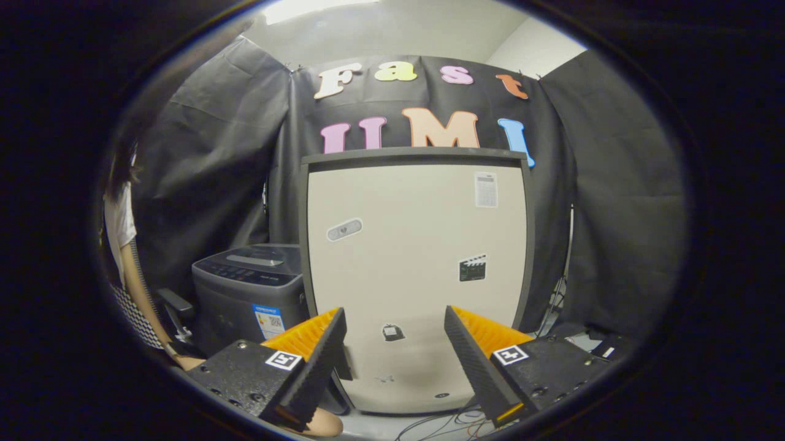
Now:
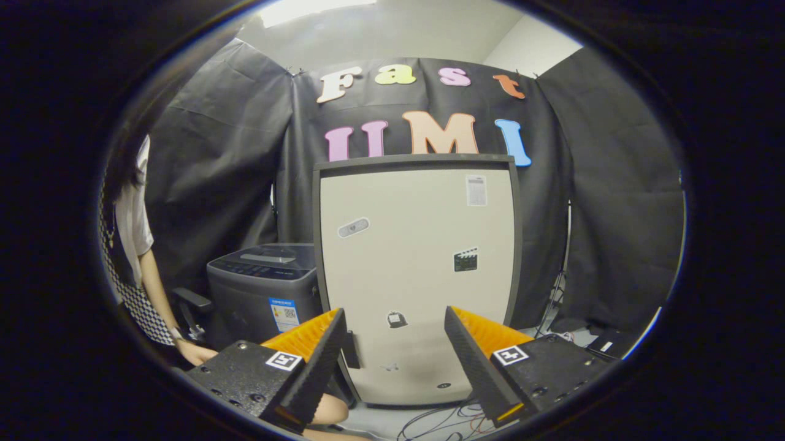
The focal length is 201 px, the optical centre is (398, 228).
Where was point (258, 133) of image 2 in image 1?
[252, 129]
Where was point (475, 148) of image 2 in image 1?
[477, 147]
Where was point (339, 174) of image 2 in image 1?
[331, 168]
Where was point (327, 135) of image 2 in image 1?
[323, 131]
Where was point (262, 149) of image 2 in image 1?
[255, 145]
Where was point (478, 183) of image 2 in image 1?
[487, 181]
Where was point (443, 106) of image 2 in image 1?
[444, 104]
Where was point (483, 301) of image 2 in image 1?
[487, 309]
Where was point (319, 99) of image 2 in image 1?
[316, 95]
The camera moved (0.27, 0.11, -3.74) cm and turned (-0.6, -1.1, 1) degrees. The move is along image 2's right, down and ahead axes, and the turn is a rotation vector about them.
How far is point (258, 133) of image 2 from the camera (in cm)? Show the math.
In image 1: (252, 129)
Lens distortion: too large to triangulate
Depth ≈ 54.1 cm
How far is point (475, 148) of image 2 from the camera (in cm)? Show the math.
In image 1: (477, 147)
Lens distortion: too large to triangulate
Depth ≈ 61.7 cm
